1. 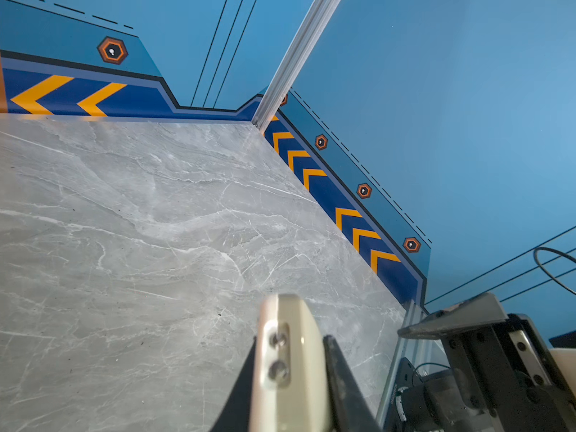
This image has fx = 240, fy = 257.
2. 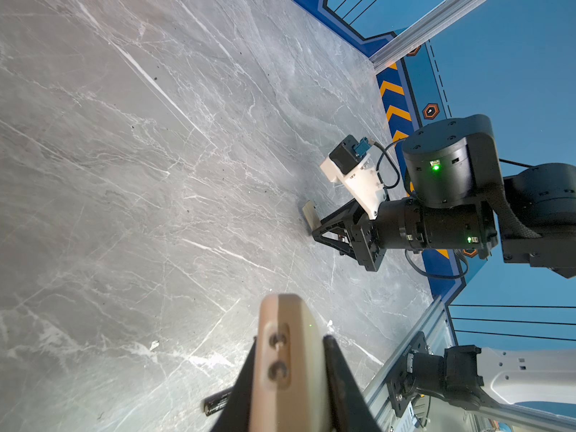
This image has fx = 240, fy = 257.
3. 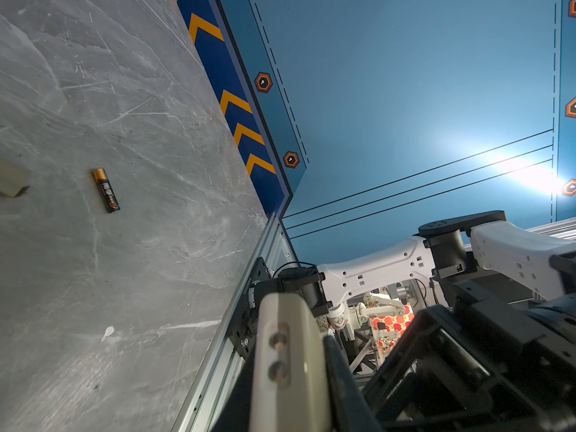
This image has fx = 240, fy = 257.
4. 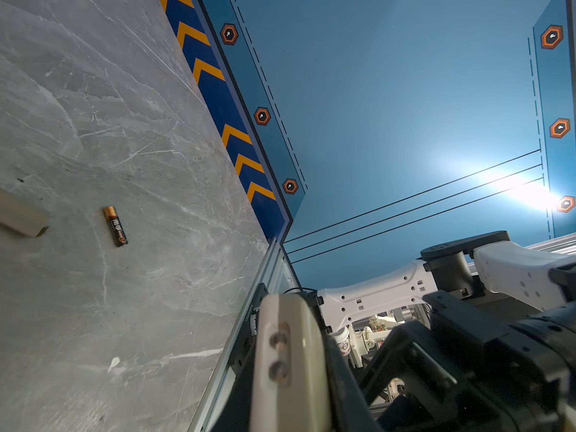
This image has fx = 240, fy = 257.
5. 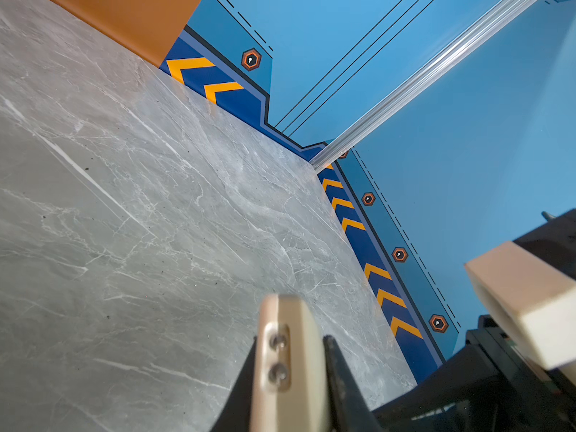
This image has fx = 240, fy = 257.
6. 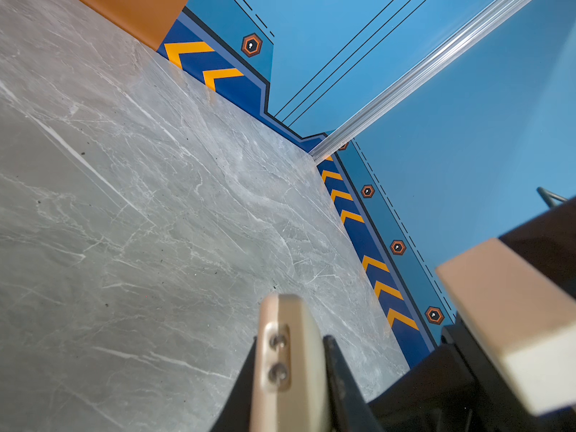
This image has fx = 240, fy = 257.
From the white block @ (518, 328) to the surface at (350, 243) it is 27.3 inches.
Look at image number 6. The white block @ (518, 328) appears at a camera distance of 2.2 inches.
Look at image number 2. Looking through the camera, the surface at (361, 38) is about 27.5 inches away.
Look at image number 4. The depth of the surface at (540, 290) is 8.9 inches.
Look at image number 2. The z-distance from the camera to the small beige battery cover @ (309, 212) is 15.3 inches.
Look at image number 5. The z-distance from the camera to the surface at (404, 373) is 23.1 inches.
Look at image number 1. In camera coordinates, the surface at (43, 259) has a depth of 11.8 inches.
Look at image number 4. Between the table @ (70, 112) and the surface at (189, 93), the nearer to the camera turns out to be the table @ (70, 112).
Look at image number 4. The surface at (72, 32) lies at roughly 12.0 inches from the camera.
